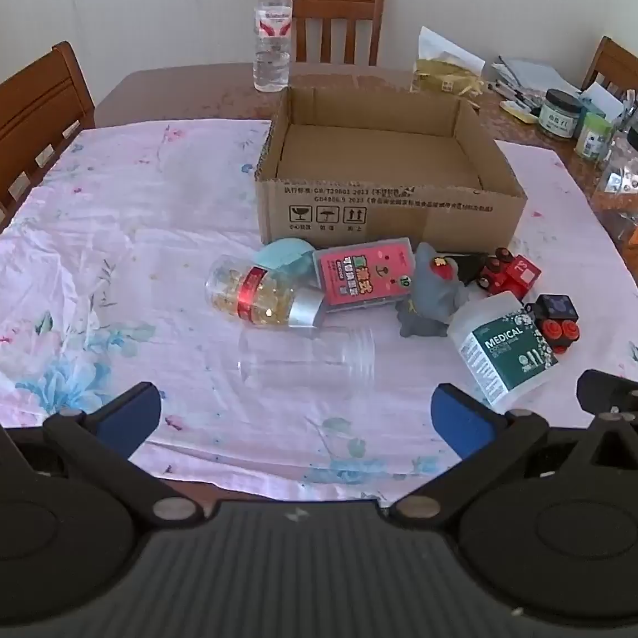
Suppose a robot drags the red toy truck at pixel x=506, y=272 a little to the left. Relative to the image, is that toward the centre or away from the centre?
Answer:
Toward the centre.
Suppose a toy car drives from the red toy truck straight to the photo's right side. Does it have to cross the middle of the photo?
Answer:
No.
